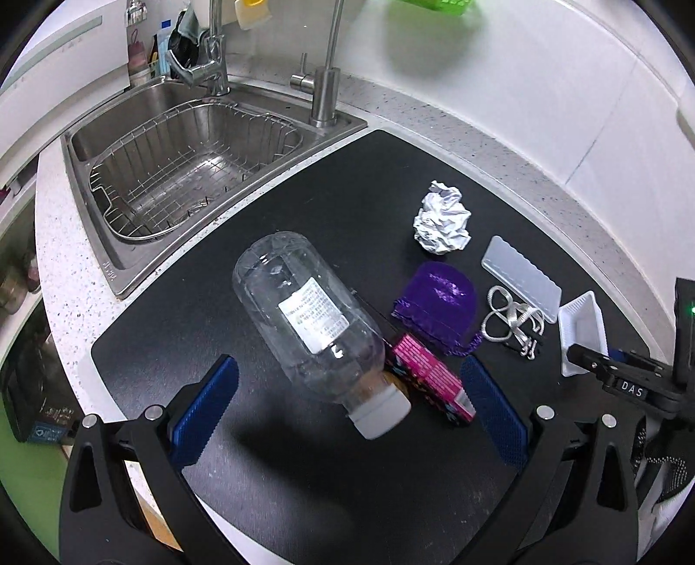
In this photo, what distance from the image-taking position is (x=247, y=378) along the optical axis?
0.524 feet

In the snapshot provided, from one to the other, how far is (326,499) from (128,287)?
0.221 metres

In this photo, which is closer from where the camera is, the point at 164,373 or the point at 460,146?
the point at 164,373

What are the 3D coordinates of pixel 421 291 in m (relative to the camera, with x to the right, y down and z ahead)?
(0.060, 0.008, 0.208)

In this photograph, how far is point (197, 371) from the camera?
0.155m

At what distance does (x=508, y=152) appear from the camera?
306 mm

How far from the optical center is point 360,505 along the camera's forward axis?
12.6cm

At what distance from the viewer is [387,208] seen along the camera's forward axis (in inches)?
10.39

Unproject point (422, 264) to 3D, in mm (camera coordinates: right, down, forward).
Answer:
(66, -14, 224)

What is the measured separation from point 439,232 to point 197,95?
0.643 meters

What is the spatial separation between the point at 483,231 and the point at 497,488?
26.1 cm

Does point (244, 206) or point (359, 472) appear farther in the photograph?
point (244, 206)

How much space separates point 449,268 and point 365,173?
0.148 m

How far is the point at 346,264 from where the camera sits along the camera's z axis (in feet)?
0.720

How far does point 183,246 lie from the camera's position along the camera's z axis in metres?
0.204

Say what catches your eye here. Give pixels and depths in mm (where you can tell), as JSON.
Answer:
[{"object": "pink box", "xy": [428, 383], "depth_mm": 156}, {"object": "steel sink", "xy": [173, 144], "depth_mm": 398}, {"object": "purple pouch", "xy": [439, 301], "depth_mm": 207}, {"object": "clear plastic bottle", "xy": [308, 321]}, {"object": "crumpled paper ball", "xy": [442, 224], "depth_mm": 209}, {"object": "black mat", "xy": [347, 478], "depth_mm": 135}]

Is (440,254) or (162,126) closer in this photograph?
(440,254)

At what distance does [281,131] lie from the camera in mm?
352
